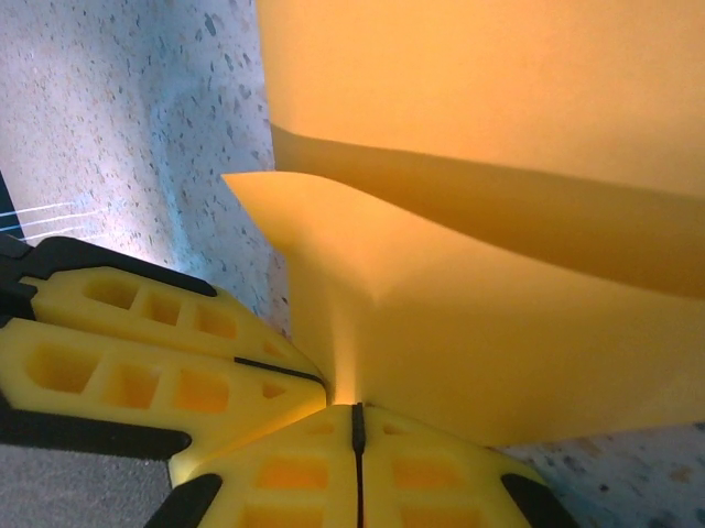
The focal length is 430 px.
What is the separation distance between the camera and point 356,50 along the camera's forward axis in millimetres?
64

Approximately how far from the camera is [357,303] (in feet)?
0.27

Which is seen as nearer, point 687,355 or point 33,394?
point 687,355

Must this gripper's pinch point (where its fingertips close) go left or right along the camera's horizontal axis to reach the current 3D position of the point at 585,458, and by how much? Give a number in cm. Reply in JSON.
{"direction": "right", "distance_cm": 3.0}

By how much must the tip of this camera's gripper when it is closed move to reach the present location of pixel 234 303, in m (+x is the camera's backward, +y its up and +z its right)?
(-0.015, 0.026, -0.032)

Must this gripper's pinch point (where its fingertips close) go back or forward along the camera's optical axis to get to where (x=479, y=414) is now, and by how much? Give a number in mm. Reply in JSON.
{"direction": "back", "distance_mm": 25}

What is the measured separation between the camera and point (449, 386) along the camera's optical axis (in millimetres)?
71

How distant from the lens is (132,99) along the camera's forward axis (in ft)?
0.44

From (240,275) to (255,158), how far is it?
36 mm

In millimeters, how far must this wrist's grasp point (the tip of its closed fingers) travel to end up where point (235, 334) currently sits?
35

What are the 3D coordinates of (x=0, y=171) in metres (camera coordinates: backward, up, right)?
(-0.473, 0.108, -0.392)

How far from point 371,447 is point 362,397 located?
0.067 feet

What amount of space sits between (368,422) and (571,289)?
4.5cm

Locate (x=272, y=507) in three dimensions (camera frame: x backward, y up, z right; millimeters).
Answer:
(-57, -32, -11)

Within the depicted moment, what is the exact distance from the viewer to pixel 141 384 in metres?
0.08

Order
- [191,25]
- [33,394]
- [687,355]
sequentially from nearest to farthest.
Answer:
[687,355] → [33,394] → [191,25]

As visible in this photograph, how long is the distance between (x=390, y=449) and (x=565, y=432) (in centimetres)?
2.6

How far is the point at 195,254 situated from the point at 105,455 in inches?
3.25

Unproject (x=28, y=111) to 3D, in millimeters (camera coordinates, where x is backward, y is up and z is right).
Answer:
(-266, 98, -203)

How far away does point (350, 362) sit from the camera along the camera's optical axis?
8.9 centimetres

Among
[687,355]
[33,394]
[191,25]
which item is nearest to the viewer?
[687,355]

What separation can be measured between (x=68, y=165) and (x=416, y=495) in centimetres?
25.0

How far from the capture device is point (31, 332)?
0.242 ft

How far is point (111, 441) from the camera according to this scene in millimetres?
64

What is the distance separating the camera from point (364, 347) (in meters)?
0.08

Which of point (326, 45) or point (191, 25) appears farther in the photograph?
point (191, 25)

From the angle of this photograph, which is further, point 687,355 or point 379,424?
point 379,424
